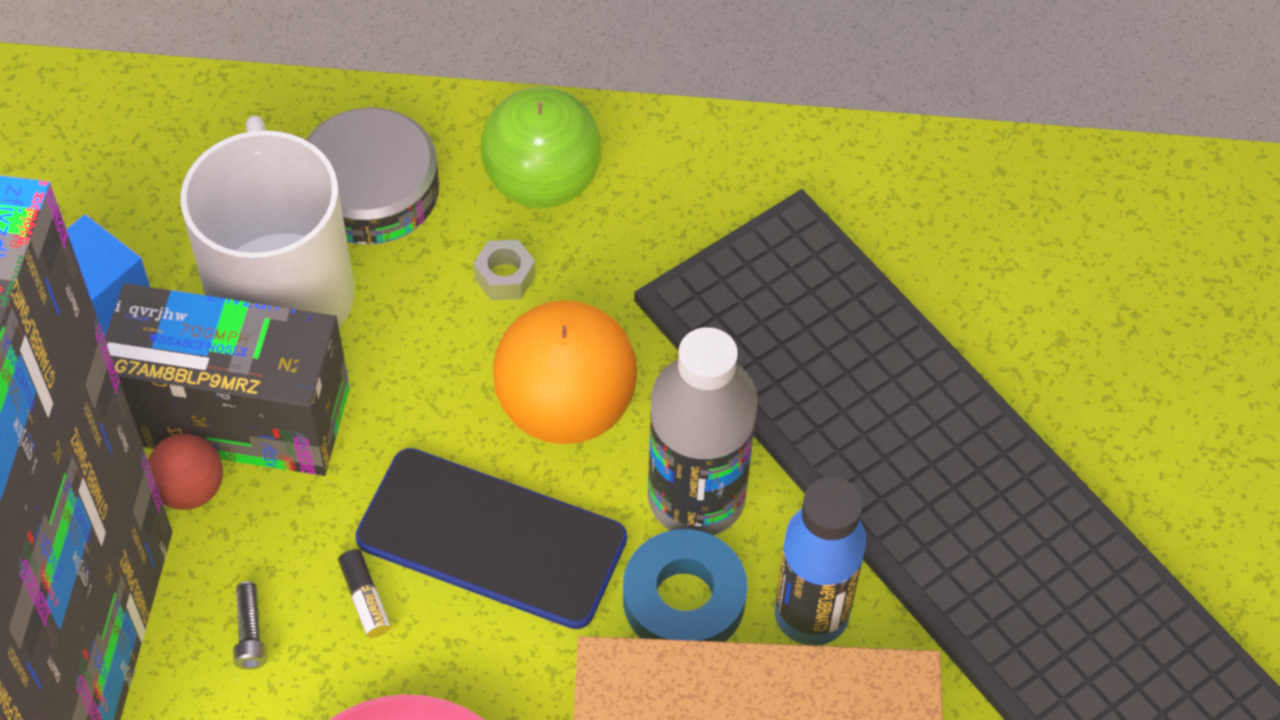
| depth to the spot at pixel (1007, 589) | 1.24m |
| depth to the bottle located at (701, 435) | 1.18m |
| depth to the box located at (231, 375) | 1.23m |
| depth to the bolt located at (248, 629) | 1.22m |
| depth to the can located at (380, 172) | 1.36m |
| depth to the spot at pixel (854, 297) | 1.34m |
